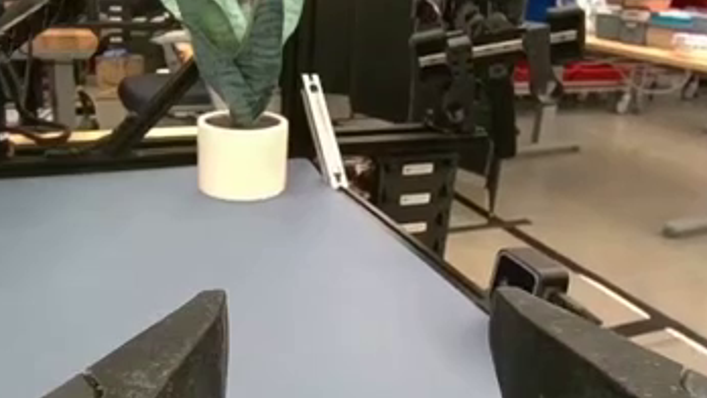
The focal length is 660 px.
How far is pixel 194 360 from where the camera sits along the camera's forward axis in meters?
0.080

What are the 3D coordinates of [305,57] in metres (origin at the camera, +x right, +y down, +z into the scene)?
(-0.062, -0.177, 0.825)

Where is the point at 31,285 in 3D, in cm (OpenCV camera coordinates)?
(-24.9, 6.7, 48.7)

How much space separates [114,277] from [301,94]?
1.313 ft

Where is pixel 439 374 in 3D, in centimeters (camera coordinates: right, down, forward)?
(5.5, 11.3, 42.9)

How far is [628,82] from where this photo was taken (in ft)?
17.368

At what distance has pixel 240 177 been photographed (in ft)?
2.277

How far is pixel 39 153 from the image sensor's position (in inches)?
29.09

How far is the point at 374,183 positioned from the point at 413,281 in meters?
0.390

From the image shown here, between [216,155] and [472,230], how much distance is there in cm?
265.8

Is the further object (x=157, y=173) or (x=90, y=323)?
(x=157, y=173)

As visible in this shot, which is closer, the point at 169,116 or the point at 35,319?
the point at 35,319

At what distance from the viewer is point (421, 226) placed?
997 mm

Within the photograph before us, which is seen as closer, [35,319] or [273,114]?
[35,319]

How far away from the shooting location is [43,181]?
2.335ft

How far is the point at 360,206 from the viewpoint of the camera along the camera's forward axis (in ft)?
2.386

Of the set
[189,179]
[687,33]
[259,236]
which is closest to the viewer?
[259,236]

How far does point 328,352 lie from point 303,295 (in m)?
0.081

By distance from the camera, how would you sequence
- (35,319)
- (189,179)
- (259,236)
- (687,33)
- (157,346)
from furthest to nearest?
(687,33) → (189,179) → (259,236) → (35,319) → (157,346)

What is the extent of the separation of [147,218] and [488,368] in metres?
0.362

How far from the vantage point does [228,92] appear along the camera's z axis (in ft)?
2.252

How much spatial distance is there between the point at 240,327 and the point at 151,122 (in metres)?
0.409

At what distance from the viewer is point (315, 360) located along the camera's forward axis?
43.0cm
